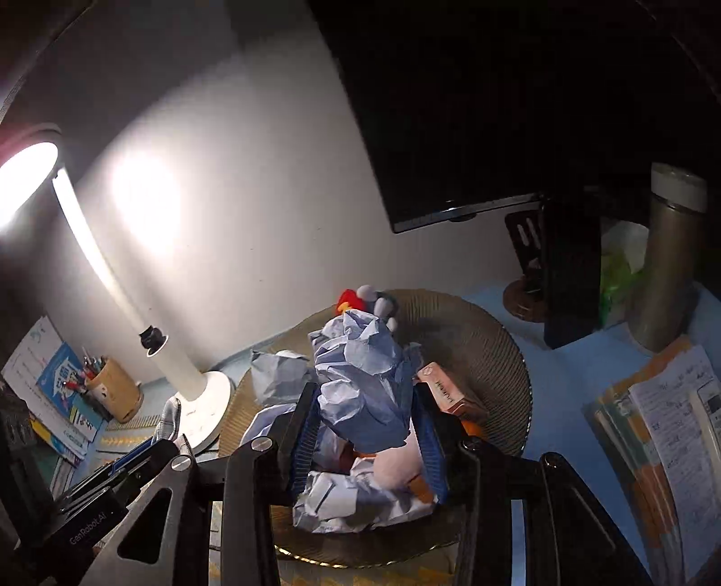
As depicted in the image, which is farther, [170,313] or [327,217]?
[170,313]

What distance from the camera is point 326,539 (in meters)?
0.149

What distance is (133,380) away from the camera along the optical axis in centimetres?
45.0

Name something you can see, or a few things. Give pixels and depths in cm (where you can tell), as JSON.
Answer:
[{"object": "metal flask", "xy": [671, 252]}, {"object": "pen holder", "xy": [112, 387]}, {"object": "dark monitor", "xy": [450, 135], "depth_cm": 16.5}, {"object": "pale blue crumpled paper ball", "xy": [360, 378], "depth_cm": 10.3}, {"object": "small box", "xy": [450, 397], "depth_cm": 19.6}]

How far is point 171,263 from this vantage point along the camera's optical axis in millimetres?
322

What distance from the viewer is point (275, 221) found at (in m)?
0.307

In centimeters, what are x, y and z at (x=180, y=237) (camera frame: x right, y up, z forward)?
(-24.6, 11.0, 30.3)

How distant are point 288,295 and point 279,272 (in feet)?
0.114

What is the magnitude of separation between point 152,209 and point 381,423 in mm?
388

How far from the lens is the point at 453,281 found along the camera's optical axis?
1.199ft

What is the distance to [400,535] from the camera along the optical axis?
13.7 cm

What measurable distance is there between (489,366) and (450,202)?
139 millimetres

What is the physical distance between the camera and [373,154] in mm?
179

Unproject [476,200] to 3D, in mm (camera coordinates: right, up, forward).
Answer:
(91, 96, 196)

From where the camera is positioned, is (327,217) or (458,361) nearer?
(458,361)

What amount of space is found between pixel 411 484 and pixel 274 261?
11.58 inches

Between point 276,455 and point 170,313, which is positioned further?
point 170,313

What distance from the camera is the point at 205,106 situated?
0.691 feet
